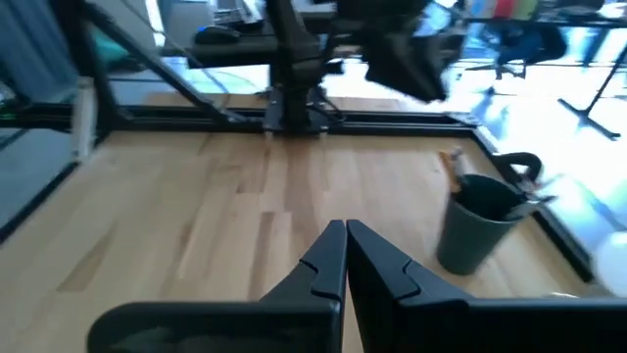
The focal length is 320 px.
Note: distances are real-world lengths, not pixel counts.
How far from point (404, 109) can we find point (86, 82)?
0.622m

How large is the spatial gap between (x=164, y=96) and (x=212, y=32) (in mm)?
259

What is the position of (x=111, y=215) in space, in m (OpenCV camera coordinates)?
(-0.295, 0.055, 0.443)

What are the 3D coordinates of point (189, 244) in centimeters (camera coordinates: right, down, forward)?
(-16.9, 8.8, 40.9)

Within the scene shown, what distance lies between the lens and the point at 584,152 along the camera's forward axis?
218.4 cm

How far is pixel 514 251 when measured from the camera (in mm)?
422

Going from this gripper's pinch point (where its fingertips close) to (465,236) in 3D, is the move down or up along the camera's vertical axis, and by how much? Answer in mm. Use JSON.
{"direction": "down", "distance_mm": 47}

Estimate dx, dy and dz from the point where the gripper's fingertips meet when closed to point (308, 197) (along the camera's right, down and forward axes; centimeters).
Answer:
(-2.9, 1.4, 38.3)

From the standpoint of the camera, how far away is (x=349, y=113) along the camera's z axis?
2.218 feet

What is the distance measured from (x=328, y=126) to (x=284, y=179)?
0.167 metres

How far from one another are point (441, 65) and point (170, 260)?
386 mm

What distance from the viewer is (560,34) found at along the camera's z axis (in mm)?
2605

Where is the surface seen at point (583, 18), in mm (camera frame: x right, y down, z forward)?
(1651, -993, 1973)

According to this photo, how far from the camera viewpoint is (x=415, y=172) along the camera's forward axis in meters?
0.555

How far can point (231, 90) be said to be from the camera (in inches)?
30.95

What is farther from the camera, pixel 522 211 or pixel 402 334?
pixel 522 211

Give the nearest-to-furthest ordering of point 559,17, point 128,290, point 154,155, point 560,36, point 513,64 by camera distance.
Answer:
point 128,290 < point 154,155 < point 559,17 < point 560,36 < point 513,64

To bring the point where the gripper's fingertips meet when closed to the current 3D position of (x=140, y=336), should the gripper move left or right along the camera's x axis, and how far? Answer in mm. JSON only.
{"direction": "left", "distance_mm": 30}

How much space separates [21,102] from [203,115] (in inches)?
14.73

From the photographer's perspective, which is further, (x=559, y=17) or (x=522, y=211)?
(x=559, y=17)

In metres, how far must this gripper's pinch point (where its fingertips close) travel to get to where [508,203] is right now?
0.317

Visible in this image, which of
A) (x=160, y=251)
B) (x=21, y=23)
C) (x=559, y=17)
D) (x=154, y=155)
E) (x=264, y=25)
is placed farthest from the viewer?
(x=21, y=23)

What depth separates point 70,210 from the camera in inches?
17.56

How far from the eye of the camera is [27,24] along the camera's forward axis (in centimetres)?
217.7

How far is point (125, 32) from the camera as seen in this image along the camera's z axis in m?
0.520

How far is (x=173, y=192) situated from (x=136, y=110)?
27.5cm
